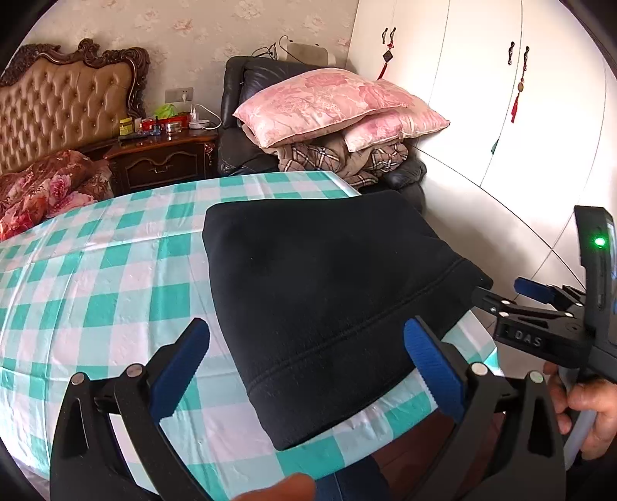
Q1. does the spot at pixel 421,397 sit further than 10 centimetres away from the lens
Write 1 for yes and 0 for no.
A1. 1

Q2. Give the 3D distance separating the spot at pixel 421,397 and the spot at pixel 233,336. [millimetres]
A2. 210 millimetres

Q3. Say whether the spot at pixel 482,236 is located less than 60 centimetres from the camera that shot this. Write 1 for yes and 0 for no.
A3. 0

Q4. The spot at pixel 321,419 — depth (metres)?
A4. 0.132 metres

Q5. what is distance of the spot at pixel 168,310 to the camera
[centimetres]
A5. 24.0 centimetres

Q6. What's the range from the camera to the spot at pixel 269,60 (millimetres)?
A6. 841 millimetres

